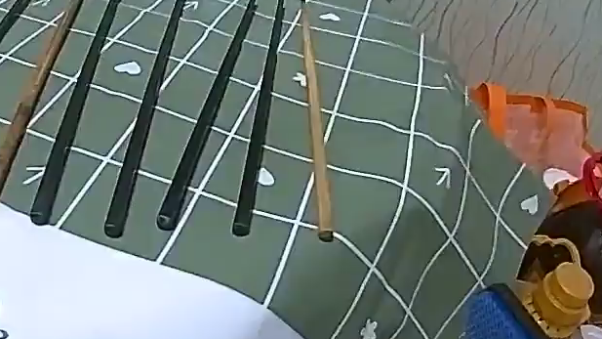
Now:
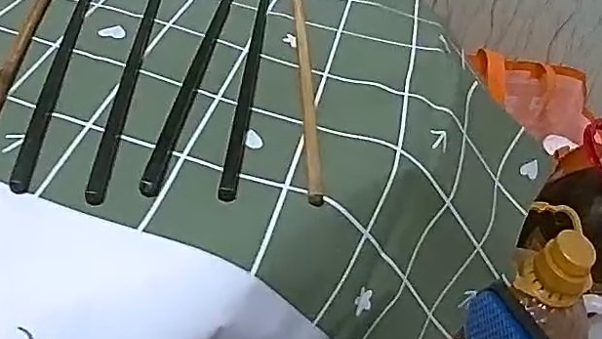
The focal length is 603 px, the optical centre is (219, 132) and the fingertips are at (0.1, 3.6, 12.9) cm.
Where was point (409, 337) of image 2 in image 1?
out of view
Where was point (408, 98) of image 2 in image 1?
[413, 136]
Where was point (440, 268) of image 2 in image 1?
[442, 300]
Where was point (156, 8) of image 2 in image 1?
[170, 44]
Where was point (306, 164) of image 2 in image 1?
[316, 201]
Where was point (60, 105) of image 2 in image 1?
[78, 139]
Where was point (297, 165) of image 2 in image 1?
[307, 202]
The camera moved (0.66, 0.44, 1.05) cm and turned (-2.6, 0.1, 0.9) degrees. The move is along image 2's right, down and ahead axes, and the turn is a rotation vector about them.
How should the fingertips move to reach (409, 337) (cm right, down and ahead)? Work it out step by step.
Match in image 1: out of view, so can't triangulate
Depth ≈ 31.7 cm
Right of the camera ≈ 10.8 cm
Down from the camera ≈ 11.6 cm
Offset = (right, down, depth) - fingertips = (10.8, 11.6, 31.7) - (0.1, 3.6, 12.9) = (10.7, 8.0, 18.8) cm
Would the fingertips close on that exact spot? no
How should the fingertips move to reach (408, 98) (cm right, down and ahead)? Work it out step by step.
Match in image 1: (413, 136)
Lens distortion: small
With the camera's turn undone = (413, 136) rotated by (2.6, -0.1, -0.9) degrees = (412, 106)
Parallax in y = 106 - 98 = 8 px, too small to triangulate
Depth ≈ 32.7 cm
Right of the camera ≈ 10.6 cm
Down from the camera ≈ -1.9 cm
Offset = (right, down, depth) - fingertips = (10.6, -1.9, 32.7) - (0.1, 3.6, 12.9) = (10.5, -5.5, 19.8) cm
Would the fingertips close on that exact spot? no
